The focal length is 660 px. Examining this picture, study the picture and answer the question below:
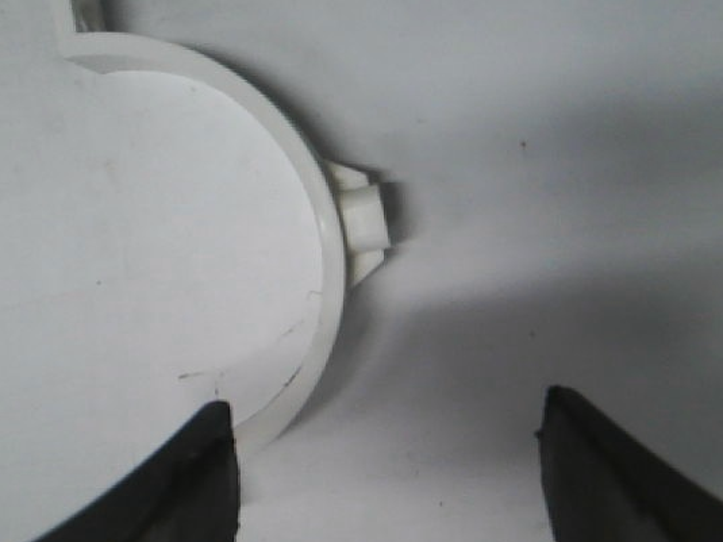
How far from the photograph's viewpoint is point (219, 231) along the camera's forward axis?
0.199 m

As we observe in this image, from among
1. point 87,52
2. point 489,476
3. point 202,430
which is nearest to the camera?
point 202,430

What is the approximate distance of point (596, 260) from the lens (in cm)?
19.3

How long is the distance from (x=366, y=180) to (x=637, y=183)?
7.8cm

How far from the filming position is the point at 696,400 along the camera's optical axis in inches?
7.68

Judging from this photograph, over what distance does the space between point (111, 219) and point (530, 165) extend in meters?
0.124

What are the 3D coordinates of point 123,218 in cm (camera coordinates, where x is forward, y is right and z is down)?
(20.0, -7.0, -1.6)

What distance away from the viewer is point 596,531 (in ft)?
0.297

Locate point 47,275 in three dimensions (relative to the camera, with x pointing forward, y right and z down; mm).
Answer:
(203, -93, 1)

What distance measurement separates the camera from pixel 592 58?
0.189m

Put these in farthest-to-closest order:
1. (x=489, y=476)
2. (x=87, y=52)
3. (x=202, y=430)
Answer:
(x=489, y=476) → (x=87, y=52) → (x=202, y=430)

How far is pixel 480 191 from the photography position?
193mm

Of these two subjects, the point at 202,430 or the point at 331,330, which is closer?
the point at 202,430

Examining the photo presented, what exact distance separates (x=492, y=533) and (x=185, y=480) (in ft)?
0.459

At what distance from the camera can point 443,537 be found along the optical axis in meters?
0.203

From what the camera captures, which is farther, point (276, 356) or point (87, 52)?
point (276, 356)

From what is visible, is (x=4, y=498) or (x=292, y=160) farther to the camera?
(x=4, y=498)

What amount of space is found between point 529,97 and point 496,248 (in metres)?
0.044

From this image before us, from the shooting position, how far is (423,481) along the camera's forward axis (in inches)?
7.94

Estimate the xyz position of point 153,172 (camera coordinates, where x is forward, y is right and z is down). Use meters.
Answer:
(0.198, -0.061, -0.029)

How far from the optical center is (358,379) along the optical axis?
200 millimetres

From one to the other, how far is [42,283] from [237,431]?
73 mm

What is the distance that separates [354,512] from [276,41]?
14.2 centimetres
